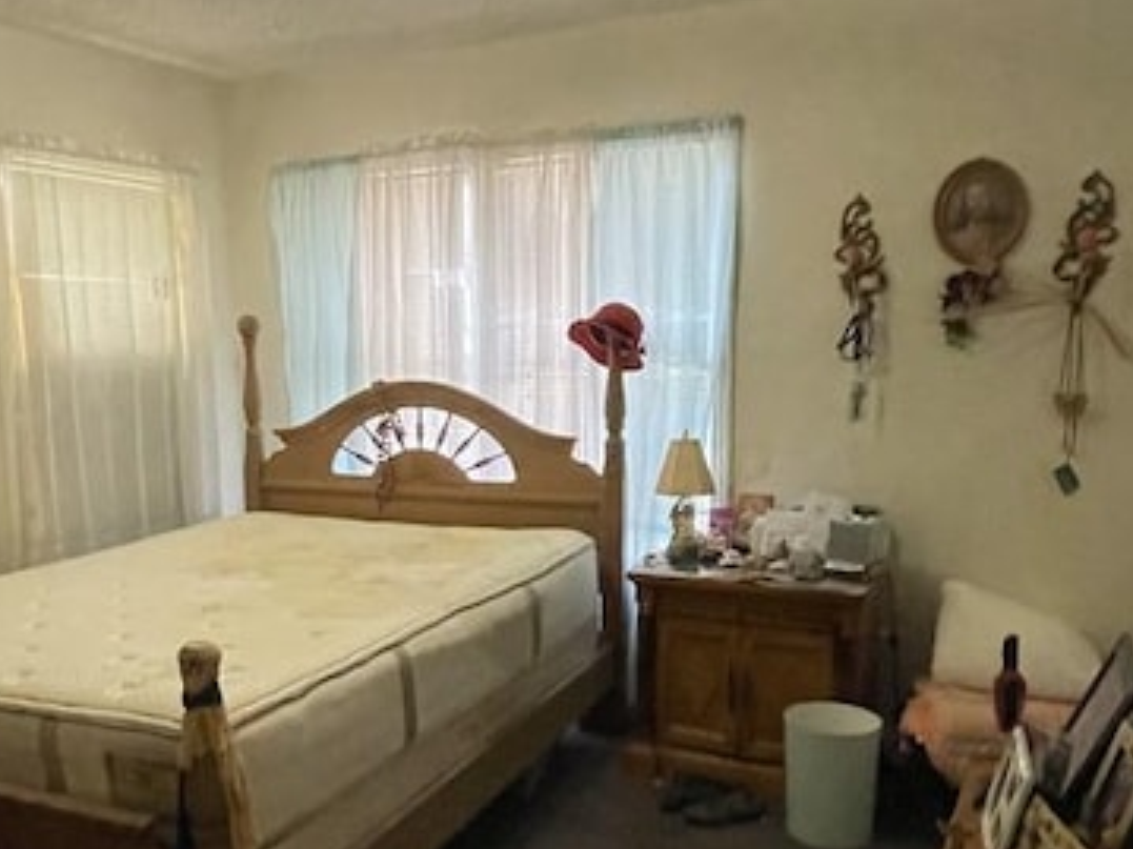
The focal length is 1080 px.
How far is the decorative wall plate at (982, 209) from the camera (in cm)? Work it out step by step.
Opposite edges: (984, 156), (985, 277)
True span ≈ 37.0 cm
Span in the image = √((985 - 984)² + (277 - 156)²) = 121 px
Distance = focal length × true span / span in the image = 1080 × 37.0 / 121 = 330.2 cm
